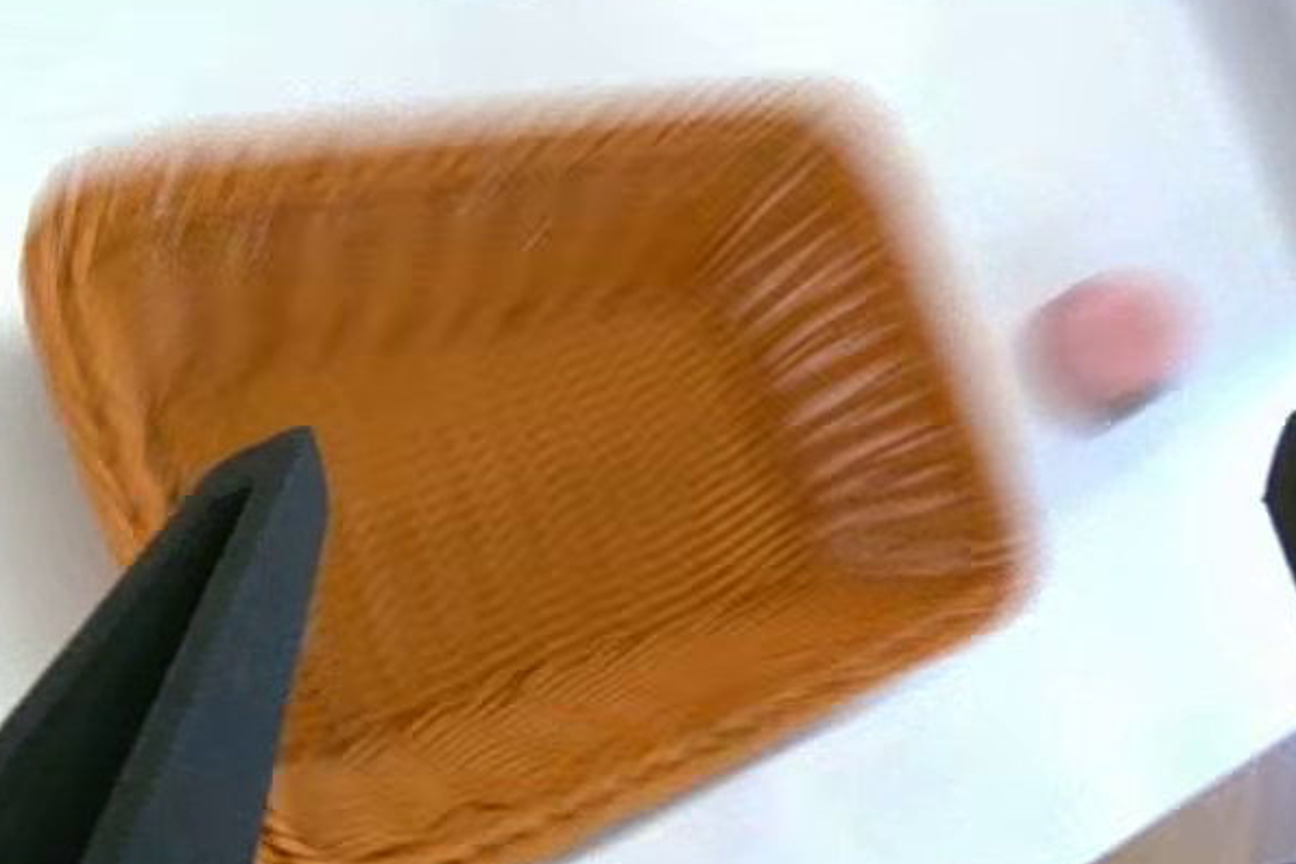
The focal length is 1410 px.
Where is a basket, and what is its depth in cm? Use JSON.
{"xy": [570, 308], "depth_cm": 51.1}
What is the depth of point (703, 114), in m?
0.47
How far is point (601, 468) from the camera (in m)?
0.51
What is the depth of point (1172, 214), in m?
0.79
